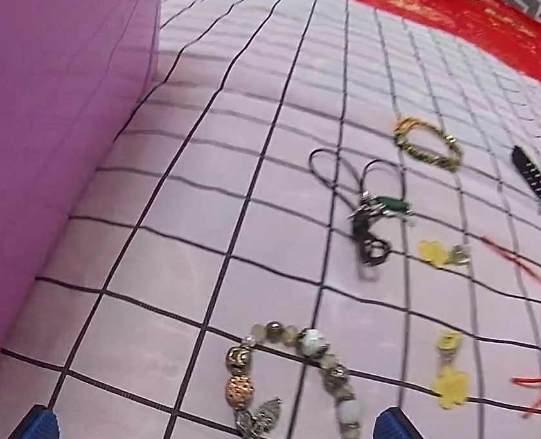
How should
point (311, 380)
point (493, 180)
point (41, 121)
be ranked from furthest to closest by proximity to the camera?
point (493, 180), point (311, 380), point (41, 121)

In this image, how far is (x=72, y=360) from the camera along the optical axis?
0.139 metres

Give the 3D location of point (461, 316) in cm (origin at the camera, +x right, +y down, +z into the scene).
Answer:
(10.7, 4.8, 19.6)

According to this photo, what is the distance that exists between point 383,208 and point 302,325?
0.101 m

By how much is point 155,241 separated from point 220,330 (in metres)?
0.055

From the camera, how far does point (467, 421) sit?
154mm

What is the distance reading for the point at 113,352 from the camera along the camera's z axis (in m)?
0.145

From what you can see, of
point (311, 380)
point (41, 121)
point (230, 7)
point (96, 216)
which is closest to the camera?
point (41, 121)

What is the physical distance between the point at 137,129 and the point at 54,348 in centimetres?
15.3

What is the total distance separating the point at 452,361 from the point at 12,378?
207 millimetres

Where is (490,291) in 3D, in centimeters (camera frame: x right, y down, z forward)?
(13.7, 3.7, 21.3)

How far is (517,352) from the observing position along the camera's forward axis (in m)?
0.186

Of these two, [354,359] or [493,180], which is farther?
[493,180]

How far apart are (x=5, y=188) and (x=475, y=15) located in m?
1.230

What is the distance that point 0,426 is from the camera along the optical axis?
0.371 ft

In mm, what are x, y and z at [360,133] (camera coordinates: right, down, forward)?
(68, -66, 288)

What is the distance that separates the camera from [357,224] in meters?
0.216

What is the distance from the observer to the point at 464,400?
161 mm

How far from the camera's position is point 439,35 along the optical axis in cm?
56.9

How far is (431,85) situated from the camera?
1.294 ft

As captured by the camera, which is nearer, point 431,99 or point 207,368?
point 207,368

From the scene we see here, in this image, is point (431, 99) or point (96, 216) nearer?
point (96, 216)

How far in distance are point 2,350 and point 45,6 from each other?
142 millimetres
